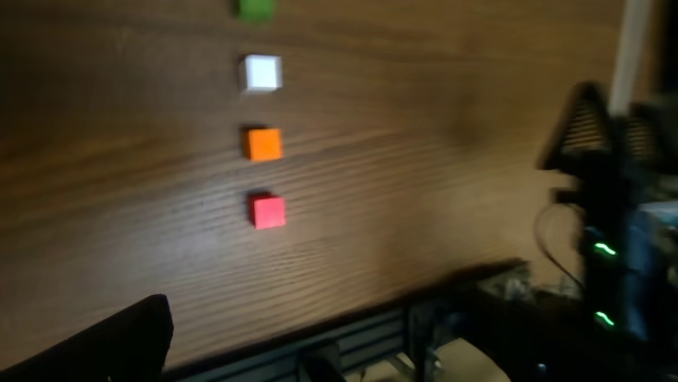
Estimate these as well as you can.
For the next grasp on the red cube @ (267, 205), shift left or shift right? Left.
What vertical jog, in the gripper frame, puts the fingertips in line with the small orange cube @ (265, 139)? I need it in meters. Down 0.022 m.
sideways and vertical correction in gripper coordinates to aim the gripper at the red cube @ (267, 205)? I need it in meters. Left 0.072 m, down 0.078 m.
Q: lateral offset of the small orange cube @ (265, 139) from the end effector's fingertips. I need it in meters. Left 0.074 m.
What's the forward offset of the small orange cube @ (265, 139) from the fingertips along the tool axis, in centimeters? 22.2 cm.
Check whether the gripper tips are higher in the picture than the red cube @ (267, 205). No.
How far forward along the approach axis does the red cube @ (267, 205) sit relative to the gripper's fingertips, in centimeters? 20.2 cm.
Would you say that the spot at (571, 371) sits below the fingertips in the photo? Yes.
